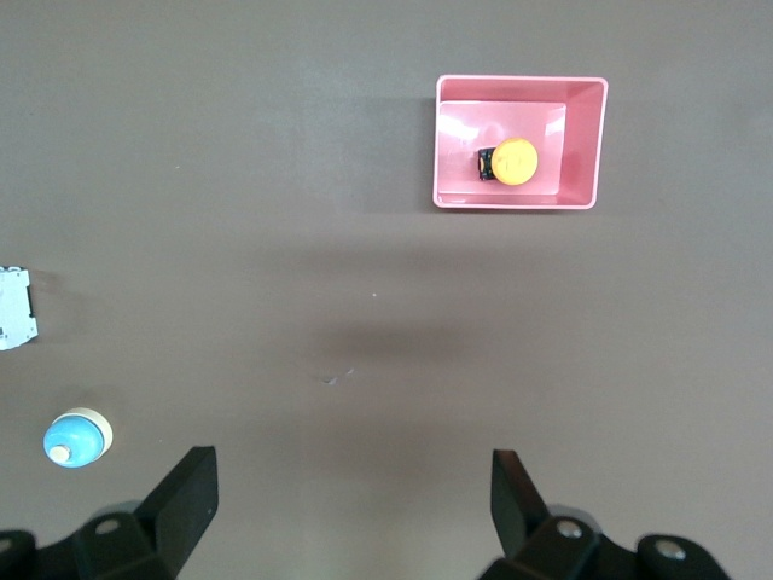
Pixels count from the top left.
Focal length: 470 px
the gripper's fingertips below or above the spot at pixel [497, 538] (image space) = Above
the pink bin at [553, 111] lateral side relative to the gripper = Right
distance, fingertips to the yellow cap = 306 millimetres
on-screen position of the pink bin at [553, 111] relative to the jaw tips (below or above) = Above
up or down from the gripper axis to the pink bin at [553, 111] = Up
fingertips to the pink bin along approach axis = 318 millimetres
